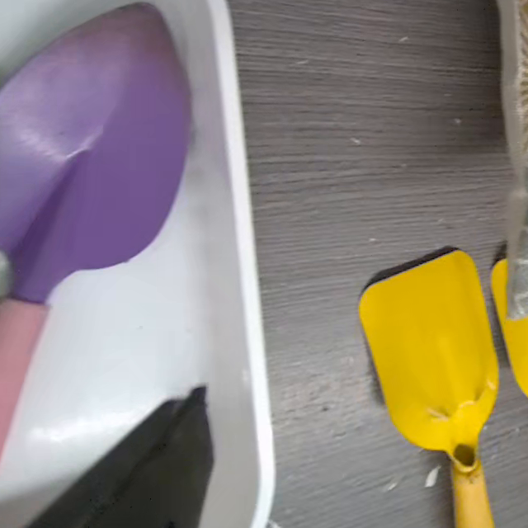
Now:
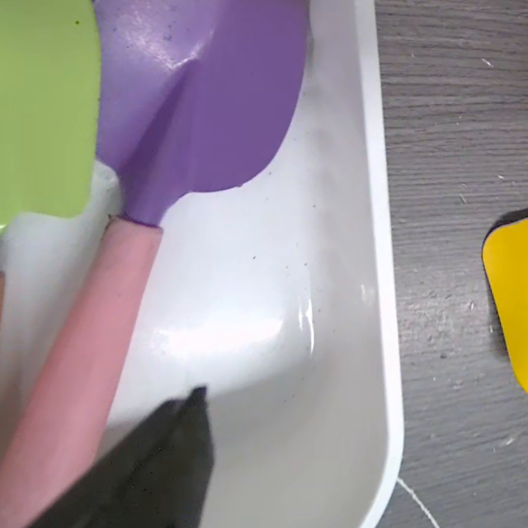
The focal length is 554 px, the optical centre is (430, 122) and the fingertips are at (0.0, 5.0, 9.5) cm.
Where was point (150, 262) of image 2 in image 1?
[37, 337]
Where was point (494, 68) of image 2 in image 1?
[362, 144]
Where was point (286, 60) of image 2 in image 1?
[170, 148]
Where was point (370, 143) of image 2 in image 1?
[238, 216]
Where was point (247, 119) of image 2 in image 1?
[132, 201]
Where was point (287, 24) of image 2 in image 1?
[171, 117]
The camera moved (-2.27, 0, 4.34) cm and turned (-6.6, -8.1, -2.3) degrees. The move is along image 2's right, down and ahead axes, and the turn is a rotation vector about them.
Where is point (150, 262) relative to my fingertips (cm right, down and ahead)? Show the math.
In image 1: (37, 337)
Lens distortion: small, but non-square pixels can throw off triangulation
Depth by eye ~ 18.6 cm
Right of the camera ~ -9.4 cm
Down from the camera ~ 4.4 cm
Offset = (right, down, depth) - fingertips = (-9.4, 4.4, 18.6) - (0.0, 5.0, 9.5) = (-9.4, -0.6, 9.1) cm
Is that point where the fingertips would close? no
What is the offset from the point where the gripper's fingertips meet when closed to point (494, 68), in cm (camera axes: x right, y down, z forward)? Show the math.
In image 1: (362, 144)
Lens distortion: small
Without the rotation = (362, 144) rotated by (6.6, 8.1, 2.3) degrees = (441, 79)
Shift in x = 441 - 494 = -53 px
Pixels from centre = 441 - 430 = 11 px
Depth = (focal length * move right - pixels from centre * move ahead) / shift = (554 * (-2.27) - 11 * 4.34) / (-53) = (-1257.58 - 47.74) / (-53) = -1305.32 / (-53) = 24.6 cm
Right of the camera = (x - centre x) * depth / focal length = (494 - 430) * 24.6 / 554 = 2.8 cm
Down from the camera = (y - centre y) * depth / focal length = (68 - 122) * 24.6 / 554 = -2.4 cm
Offset = (right, down, depth) - fingertips = (2.8, -2.4, 24.6) - (0.0, 5.0, 9.5) = (2.8, -7.4, 15.1) cm
Is that point where the fingertips would close? no
